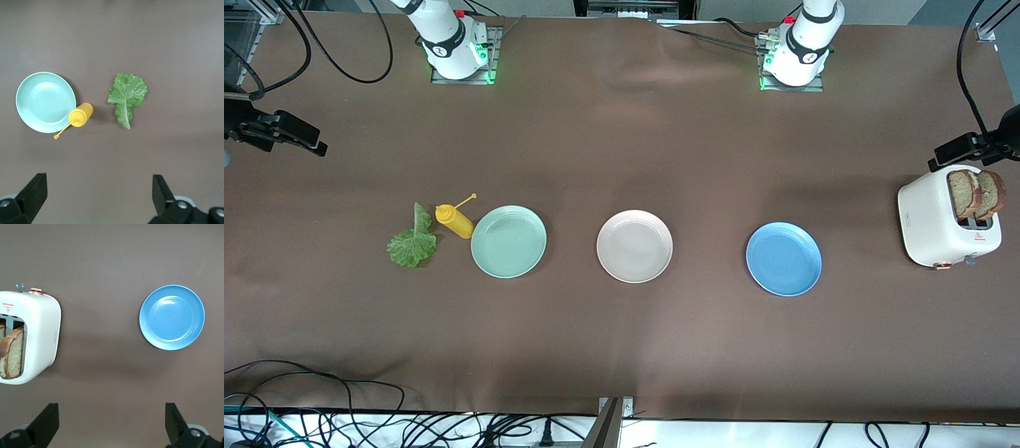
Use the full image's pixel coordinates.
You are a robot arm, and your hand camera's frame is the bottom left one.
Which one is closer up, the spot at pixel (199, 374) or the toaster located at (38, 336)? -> the toaster located at (38, 336)
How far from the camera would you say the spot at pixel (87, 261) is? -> 54.8cm
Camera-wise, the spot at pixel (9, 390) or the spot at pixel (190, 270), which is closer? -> the spot at pixel (190, 270)
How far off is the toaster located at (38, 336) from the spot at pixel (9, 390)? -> 32.6cm
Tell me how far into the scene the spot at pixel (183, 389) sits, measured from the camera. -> 60.6cm
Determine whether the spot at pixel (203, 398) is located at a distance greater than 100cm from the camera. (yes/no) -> no
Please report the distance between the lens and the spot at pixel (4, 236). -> 54.9cm
